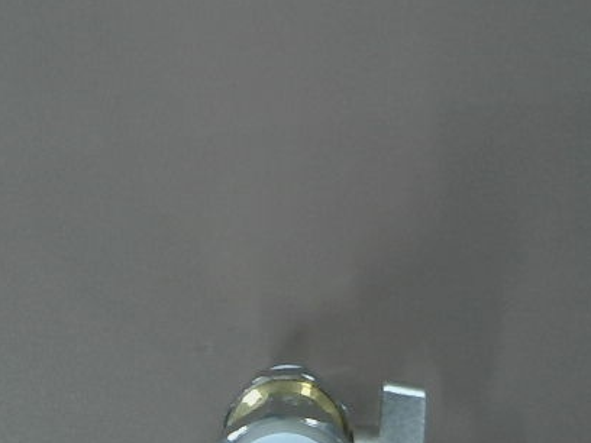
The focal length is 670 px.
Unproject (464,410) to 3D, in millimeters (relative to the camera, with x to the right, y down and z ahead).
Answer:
(63, 71, 253)

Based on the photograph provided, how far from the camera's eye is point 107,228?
25.3 cm

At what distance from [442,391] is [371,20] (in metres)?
0.14

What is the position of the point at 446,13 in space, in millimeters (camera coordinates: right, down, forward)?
(56, -77, 250)

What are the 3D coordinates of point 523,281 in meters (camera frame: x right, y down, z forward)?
(0.085, 0.022, 0.251)

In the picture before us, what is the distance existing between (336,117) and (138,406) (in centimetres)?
13.2

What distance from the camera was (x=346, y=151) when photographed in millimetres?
251

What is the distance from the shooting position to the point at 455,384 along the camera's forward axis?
253mm

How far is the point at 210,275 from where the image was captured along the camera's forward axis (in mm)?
253

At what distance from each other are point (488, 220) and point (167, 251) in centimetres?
12.1

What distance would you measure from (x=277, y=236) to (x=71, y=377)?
3.71 inches

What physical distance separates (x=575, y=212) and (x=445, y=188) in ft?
0.16

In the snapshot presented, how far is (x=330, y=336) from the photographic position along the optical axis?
0.25 meters

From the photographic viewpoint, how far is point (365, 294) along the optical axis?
0.25 metres

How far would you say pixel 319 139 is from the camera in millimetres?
251

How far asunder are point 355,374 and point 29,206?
138 mm

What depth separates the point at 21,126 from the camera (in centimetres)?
25.2

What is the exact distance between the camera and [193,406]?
254 millimetres
